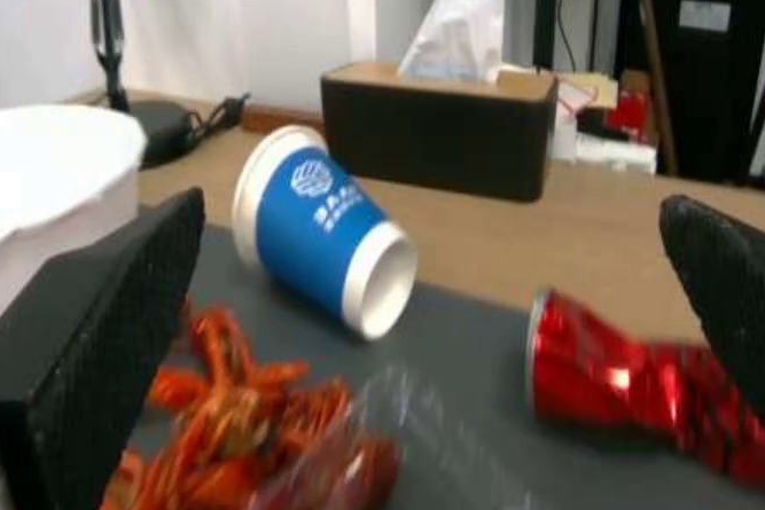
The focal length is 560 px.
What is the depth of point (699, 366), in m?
0.27
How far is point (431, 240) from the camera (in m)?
0.48
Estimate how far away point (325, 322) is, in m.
0.39
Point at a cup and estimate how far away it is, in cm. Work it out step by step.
Pixel: (325, 227)
Opposite edges: (242, 172), (413, 283)
Size in the image = √((413 - 242)² + (283 - 172)²) = 204 px
True size ≈ 13.3 cm
Distance = focal length · true size / size in the image = 560 · 13.3 / 204 = 36.5 cm
